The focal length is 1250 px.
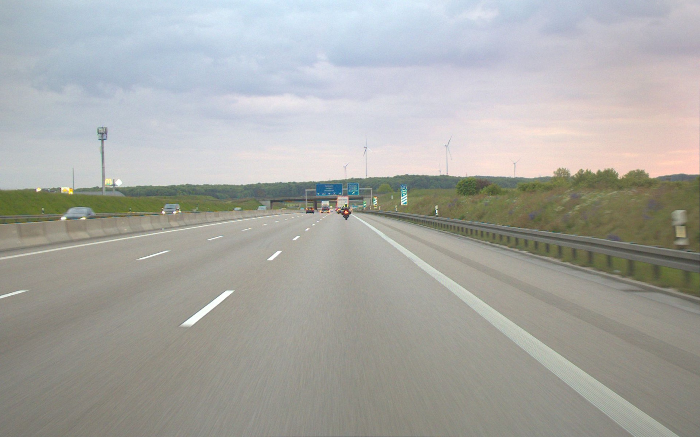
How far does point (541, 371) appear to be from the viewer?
1122cm

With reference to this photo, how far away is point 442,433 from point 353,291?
12.9 metres

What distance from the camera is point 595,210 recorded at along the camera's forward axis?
150 ft

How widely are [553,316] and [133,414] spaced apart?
873cm

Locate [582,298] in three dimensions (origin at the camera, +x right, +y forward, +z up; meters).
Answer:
(3.71, 19.76, -1.33)

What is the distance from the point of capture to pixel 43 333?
566 inches

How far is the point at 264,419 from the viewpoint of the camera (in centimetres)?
888

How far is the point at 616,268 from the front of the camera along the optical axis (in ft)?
86.7

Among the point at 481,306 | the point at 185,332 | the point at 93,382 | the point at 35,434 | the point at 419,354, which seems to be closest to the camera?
the point at 35,434

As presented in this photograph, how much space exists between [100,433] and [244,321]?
7529 millimetres

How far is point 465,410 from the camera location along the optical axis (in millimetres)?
9126

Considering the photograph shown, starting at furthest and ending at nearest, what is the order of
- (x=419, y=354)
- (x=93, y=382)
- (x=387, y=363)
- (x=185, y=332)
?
(x=185, y=332)
(x=419, y=354)
(x=387, y=363)
(x=93, y=382)

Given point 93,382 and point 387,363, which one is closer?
point 93,382

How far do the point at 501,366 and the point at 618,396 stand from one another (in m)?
1.94

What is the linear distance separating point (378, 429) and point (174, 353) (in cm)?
461

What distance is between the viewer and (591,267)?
27867mm

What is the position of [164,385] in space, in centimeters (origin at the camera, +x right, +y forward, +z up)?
(-151, 1030, -141)

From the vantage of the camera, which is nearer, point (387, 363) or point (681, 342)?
point (387, 363)

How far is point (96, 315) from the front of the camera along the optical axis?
16629 mm

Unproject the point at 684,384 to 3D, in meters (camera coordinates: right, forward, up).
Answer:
(2.81, 10.44, -1.41)

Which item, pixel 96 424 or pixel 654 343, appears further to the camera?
pixel 654 343

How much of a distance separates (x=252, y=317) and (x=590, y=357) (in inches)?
214

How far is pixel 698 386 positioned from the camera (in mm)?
10335
